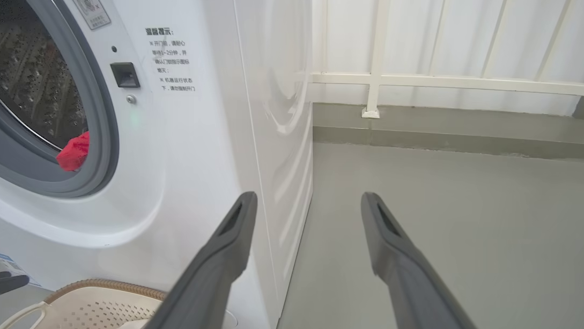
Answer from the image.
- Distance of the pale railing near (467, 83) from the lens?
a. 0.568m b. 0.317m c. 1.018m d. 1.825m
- c
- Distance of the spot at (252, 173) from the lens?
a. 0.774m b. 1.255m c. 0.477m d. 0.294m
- d
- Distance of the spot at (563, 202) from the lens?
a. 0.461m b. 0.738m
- b
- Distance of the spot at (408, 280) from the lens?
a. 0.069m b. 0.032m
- a
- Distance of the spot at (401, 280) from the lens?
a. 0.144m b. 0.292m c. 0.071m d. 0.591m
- c
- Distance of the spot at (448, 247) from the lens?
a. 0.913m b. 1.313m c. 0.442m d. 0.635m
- d
